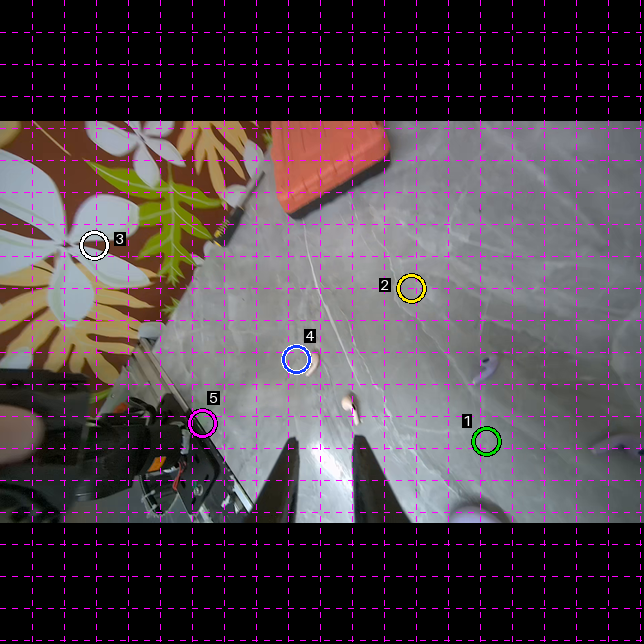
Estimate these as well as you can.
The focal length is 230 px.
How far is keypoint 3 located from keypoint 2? 58.0 cm
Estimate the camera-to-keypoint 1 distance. 21.2 cm
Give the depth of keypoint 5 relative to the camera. 38.4 cm
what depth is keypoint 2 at 28.8 cm
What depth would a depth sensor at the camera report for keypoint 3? 43.5 cm
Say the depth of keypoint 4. 33.7 cm
